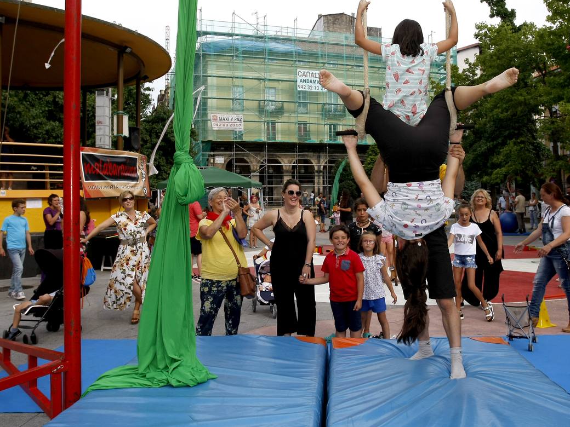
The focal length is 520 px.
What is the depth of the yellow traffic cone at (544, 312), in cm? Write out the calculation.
Edge pixels: (543, 299), (555, 326)
Physical size: about 35.4 cm
Apparent size = sqrt((555 - 543)^2 + (326 - 299)^2) = 30 px
Depth = focal length * physical size / apparent size = 520 * 35.4 / 30 = 613.6 cm
